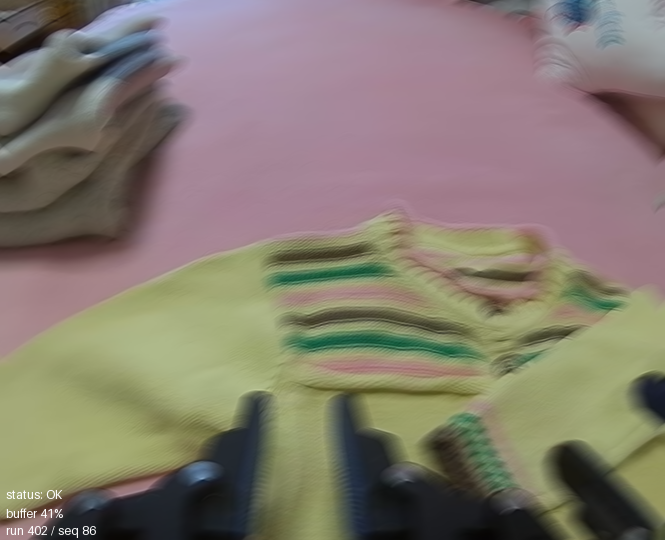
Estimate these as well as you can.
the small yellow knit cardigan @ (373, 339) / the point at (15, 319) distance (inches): 9.6
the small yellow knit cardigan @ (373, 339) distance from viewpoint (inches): 7.5
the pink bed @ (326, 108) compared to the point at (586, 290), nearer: point at (586, 290)
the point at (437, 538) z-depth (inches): 2.2
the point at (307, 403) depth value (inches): 6.5
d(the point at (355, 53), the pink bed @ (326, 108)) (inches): 9.1
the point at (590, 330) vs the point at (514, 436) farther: point at (590, 330)
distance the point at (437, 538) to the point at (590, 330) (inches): 8.8
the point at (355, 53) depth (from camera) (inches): 20.3
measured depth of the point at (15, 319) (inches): 7.1
